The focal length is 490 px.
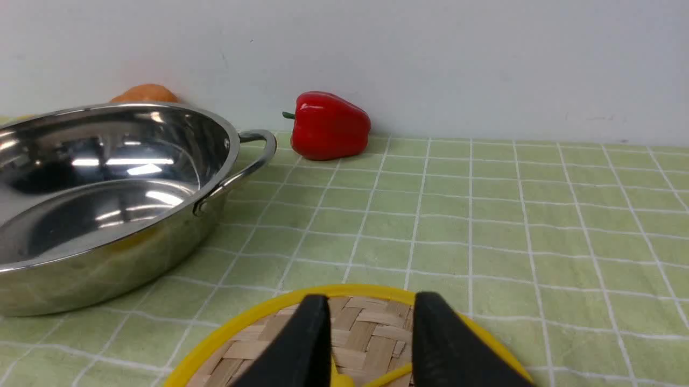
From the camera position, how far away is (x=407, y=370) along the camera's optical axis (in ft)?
0.898

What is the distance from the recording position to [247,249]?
411 mm

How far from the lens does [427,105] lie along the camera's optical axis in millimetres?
562

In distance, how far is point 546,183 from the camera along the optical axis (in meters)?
0.483

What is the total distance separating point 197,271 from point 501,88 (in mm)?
369

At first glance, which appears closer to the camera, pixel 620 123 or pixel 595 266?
pixel 595 266

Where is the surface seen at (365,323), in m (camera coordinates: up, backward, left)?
(-0.076, -0.307, -0.007)

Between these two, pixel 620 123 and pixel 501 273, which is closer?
pixel 501 273

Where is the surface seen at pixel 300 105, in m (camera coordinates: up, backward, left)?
(0.103, -0.516, 0.058)

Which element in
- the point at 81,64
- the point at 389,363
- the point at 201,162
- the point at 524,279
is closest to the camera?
the point at 389,363

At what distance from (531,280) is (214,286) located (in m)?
0.238

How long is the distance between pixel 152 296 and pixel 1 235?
0.583 ft

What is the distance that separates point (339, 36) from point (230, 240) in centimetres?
25.7

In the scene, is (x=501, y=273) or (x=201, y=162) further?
(x=201, y=162)

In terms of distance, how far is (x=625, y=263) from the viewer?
380 mm

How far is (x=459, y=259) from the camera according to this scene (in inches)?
15.29

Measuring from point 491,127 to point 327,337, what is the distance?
50.4cm

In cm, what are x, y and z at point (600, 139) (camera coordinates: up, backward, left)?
(7.1, -55.2, -27.6)

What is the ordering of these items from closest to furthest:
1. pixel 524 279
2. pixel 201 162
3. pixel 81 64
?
pixel 524 279, pixel 201 162, pixel 81 64

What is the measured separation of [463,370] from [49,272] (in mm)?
300

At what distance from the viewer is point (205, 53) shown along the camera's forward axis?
0.571 meters

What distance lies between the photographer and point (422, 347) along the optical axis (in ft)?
0.339

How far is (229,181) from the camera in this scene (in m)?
0.372
